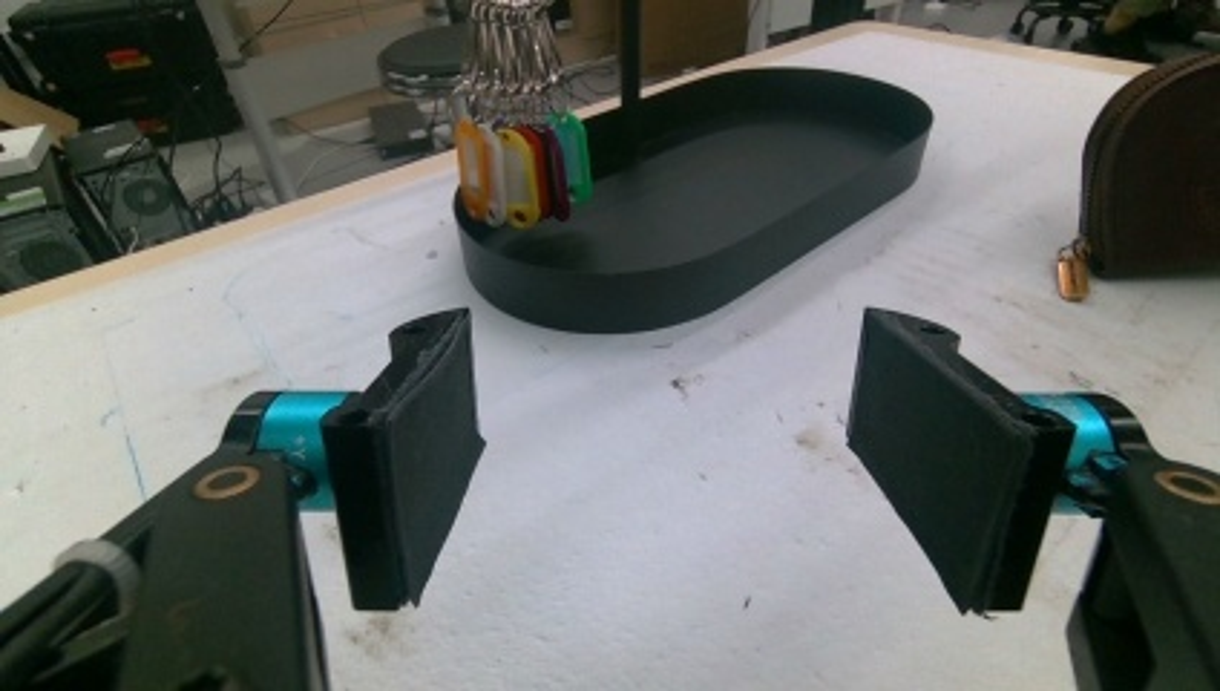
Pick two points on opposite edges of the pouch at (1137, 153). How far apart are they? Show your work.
Actual size ≈ 8.4 cm
Endpoints: (1137, 76), (1137, 277)
Size in the image = 277 - 76 = 201 px
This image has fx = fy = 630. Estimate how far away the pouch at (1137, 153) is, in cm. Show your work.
Depth = focal length * actual size / size in the image = 630 * 8.4 / 201 = 26.3 cm
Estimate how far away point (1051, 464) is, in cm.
6.9
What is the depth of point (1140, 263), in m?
0.267
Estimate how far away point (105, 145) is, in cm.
133.5
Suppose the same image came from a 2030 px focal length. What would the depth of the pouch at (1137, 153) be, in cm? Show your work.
Depth = focal length * actual size / size in the image = 2030 * 8.4 / 201 = 84.8 cm
